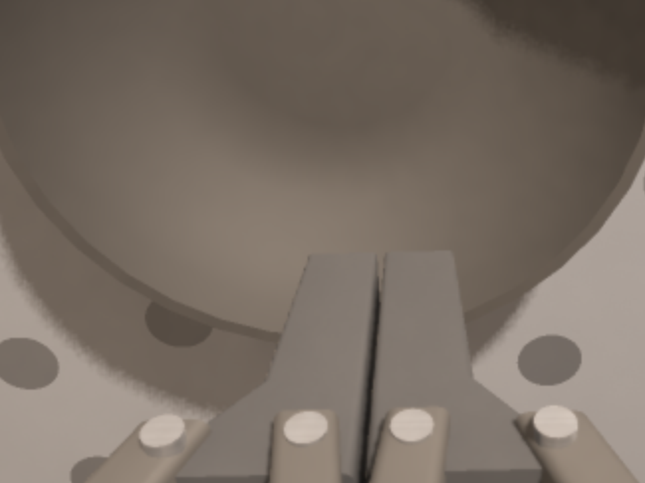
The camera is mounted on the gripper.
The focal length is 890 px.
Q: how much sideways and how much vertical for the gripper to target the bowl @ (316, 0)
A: To point right at the bowl @ (316, 0), I need to shift 0.8 inches left and 0.6 inches up.
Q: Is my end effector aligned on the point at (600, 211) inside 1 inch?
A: No.
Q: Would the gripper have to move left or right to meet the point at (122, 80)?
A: With the gripper as reference, the point at (122, 80) sits to the left.
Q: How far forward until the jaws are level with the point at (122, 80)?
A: The forward distance from the fingertips along the gripper's pointing direction to the point at (122, 80) is 3.2 inches.
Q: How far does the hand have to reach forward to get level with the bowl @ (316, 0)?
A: The fingertips would draw level with the bowl @ (316, 0) after a forward move of 3.6 inches.
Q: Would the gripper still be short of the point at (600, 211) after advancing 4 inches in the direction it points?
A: No.
